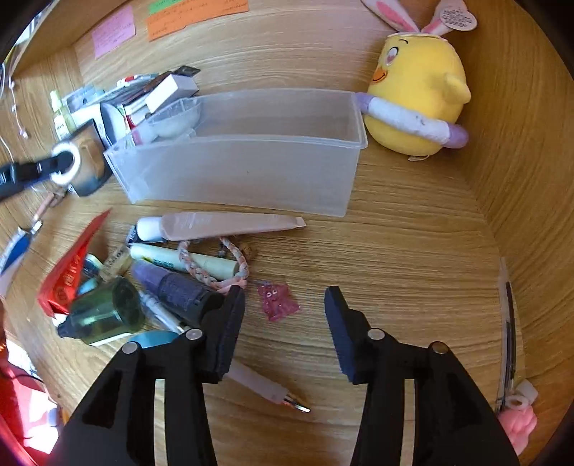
Q1. Counting objects from the left edge of the photo, would the pink charm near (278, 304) be counted before the yellow plush chick?
a. no b. yes
A1. b

Q2. Would the yellow plush chick survive a crop that discards the right half of the image?
a. yes b. no
A2. b

